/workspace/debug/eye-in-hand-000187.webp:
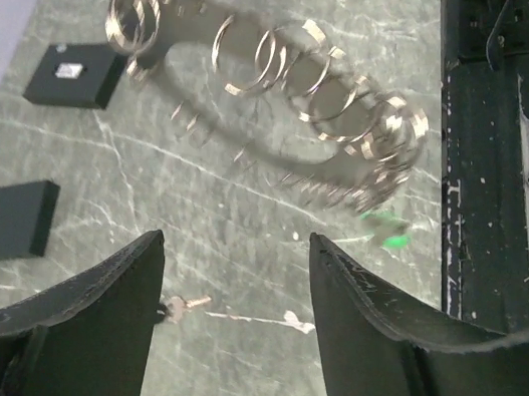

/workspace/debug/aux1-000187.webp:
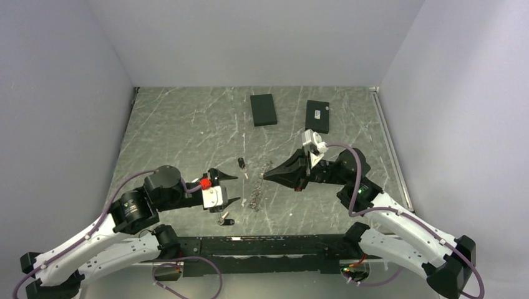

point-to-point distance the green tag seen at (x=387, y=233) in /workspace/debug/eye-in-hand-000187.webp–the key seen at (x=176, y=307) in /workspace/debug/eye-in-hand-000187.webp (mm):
224
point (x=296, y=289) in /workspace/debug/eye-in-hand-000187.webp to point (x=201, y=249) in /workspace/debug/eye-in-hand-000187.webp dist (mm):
116
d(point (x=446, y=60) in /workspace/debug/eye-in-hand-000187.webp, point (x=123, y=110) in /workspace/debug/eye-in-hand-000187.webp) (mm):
411
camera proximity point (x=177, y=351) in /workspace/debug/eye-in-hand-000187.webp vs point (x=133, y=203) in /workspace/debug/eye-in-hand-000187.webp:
point (x=177, y=351) in /workspace/debug/eye-in-hand-000187.webp
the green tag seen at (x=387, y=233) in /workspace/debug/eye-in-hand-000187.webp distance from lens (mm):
400
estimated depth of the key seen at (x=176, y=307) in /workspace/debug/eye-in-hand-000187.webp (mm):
447
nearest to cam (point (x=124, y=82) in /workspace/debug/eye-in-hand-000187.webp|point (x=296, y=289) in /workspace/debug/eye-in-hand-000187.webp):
point (x=296, y=289) in /workspace/debug/eye-in-hand-000187.webp
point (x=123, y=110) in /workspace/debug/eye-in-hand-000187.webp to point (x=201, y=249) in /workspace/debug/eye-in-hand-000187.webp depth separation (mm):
128
